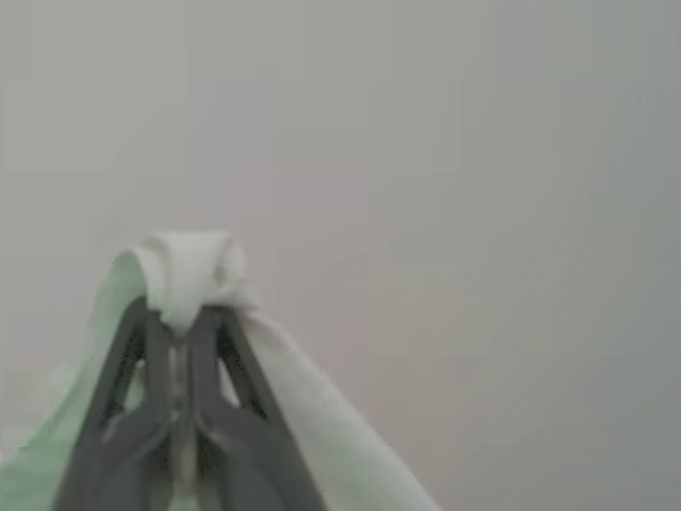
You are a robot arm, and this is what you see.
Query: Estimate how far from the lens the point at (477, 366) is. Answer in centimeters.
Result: ~39 cm
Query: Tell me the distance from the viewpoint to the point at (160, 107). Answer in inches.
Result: ~12 in
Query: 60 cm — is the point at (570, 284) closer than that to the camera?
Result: Yes
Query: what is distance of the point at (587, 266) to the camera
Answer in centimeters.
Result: ~41 cm
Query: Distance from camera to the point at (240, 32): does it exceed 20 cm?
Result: Yes
